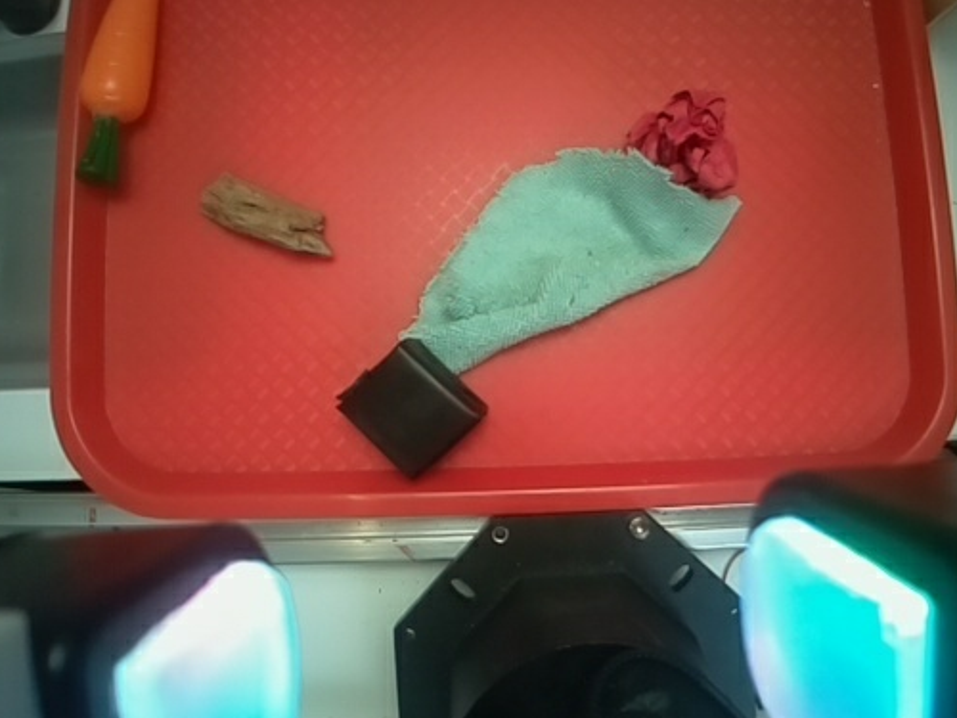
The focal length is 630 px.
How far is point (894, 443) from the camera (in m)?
0.28
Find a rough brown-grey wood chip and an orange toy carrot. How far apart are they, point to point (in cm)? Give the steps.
Rough brown-grey wood chip: pixel (267, 219), depth ≈ 27.1 cm
Orange toy carrot: pixel (119, 43), depth ≈ 27.4 cm
Gap in the image plane ≈ 11.1 cm
Depth gap = 27.4 − 27.1 = 0.3 cm
Total distance = √(gap in the image plane² + depth gap²) = √(11.1² + 0.3²) = 11.1 cm
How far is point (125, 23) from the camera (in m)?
0.28
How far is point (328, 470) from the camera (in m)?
0.28
